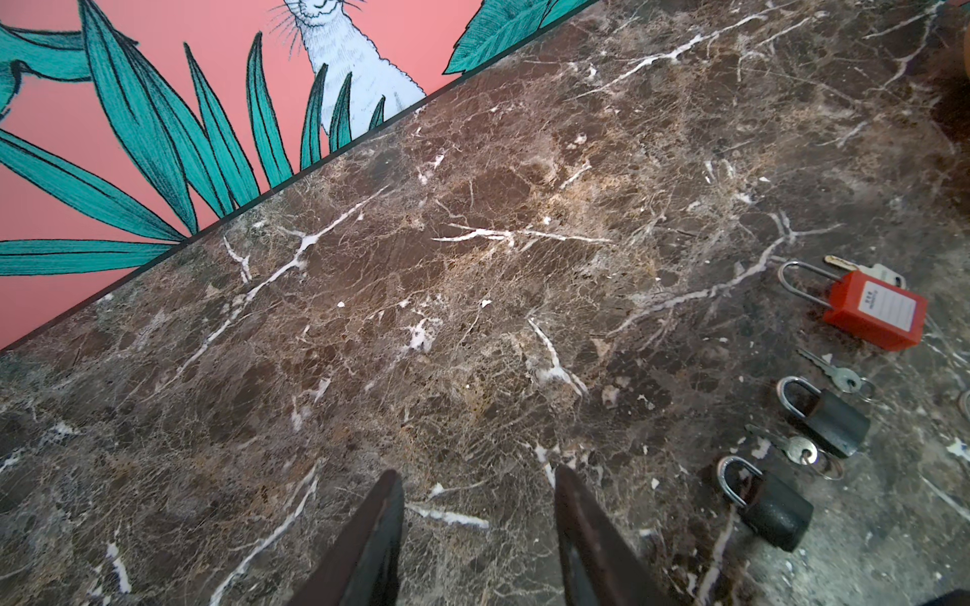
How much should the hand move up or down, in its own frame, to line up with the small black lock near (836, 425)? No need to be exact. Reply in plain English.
You'd move 0.09 metres down.
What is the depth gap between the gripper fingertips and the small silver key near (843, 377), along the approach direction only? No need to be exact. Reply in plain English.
0.13 metres more.
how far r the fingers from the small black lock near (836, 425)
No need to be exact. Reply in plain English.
Estimated at 0.28 metres.
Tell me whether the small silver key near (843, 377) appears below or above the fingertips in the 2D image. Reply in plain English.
In the 2D image, the small silver key near (843, 377) is above the fingertips.
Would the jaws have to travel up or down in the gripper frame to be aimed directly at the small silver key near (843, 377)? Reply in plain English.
It's down in the gripper's frame.
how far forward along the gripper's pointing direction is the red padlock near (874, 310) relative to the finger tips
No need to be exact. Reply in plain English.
0.15 metres ahead.
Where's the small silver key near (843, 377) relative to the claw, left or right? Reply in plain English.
I'd say right.
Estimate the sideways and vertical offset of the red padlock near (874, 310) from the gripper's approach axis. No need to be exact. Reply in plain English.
The gripper should go 0.29 metres to the right and 0.03 metres down.
